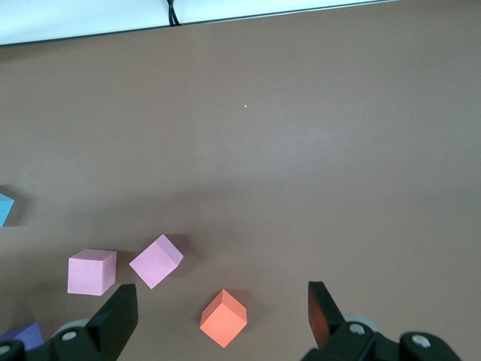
Which side should the small pink block at x=92, y=266 be moved toward, right or left in this photo, to come in line with the gripper?
[A] left [B] right
-> [B]
gripper needs to avoid the small matte purple foam cube at x=161, y=257 — move left or right?
[A] right [B] left
-> [A]
Taking the orange block at x=224, y=317 as the fixed target, in which direction, right or left, must the small pink block at x=92, y=266 travel within the frame?
[A] right [B] left
-> [A]
